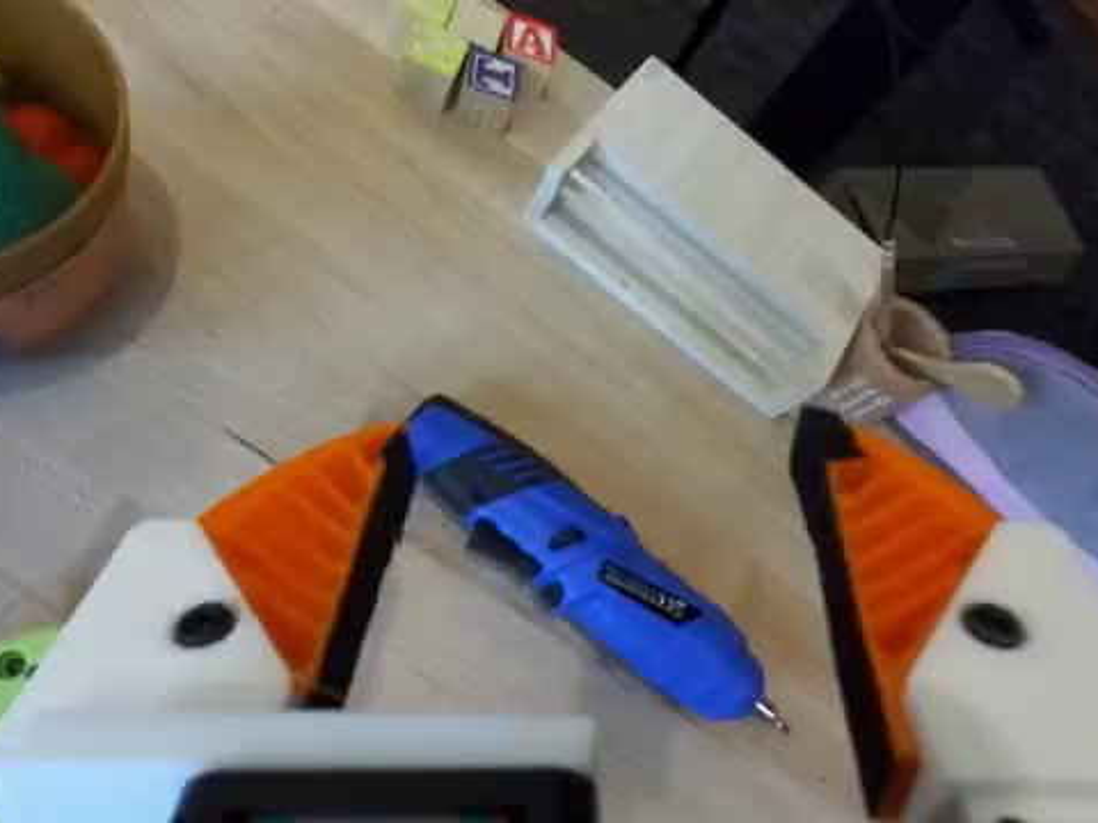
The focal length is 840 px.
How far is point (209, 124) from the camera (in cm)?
42.0
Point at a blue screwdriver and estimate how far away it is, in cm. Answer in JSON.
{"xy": [547, 533], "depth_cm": 36.2}
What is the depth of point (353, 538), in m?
0.141
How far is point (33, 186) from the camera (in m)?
0.272
